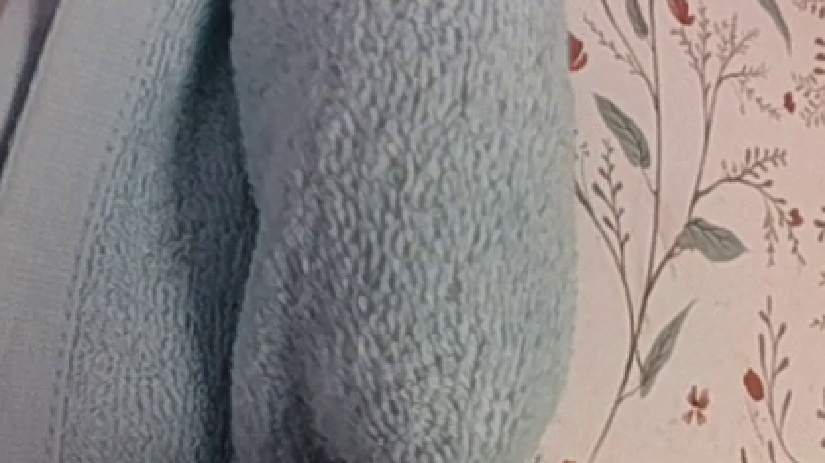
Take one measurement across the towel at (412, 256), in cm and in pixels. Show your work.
Physical size ≈ 4.4 cm
Edge pixels: (253, 253), (571, 260)
Apparent size = √((571 − 253)² + (260 − 253)²) = 318 px
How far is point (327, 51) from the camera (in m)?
0.090
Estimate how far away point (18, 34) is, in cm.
10.5
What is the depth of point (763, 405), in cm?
16.5
